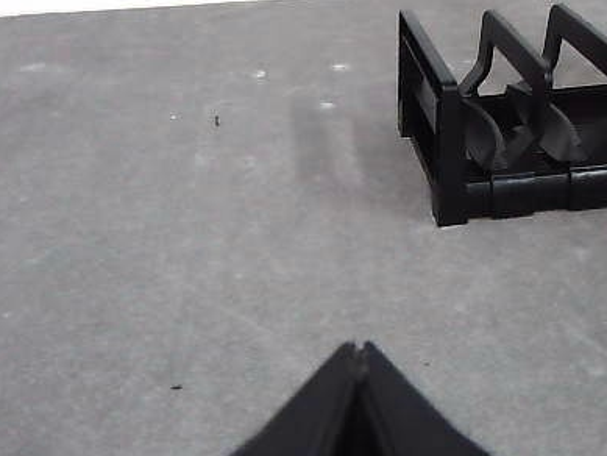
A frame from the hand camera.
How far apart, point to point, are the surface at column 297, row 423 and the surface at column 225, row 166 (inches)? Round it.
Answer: Around 14 inches
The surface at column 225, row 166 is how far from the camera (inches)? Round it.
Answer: Around 18 inches
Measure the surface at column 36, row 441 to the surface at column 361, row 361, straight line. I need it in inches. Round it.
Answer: Around 8 inches
